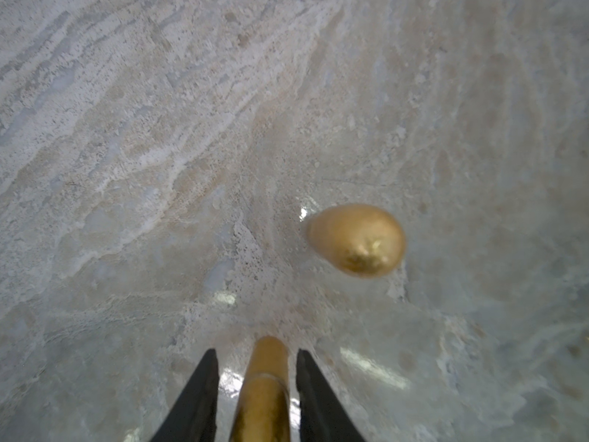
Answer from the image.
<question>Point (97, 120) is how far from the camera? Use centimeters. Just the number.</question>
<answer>12.3</answer>
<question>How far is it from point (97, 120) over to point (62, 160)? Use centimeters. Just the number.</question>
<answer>3.0</answer>
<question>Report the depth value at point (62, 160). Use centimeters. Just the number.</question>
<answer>12.2</answer>
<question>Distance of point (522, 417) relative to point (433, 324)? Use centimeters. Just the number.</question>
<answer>5.4</answer>
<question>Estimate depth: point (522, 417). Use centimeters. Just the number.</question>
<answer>13.0</answer>
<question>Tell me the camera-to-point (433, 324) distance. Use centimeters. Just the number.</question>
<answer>12.9</answer>
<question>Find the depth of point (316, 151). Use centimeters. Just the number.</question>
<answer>12.8</answer>
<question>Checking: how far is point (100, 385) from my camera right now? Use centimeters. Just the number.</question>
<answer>12.2</answer>
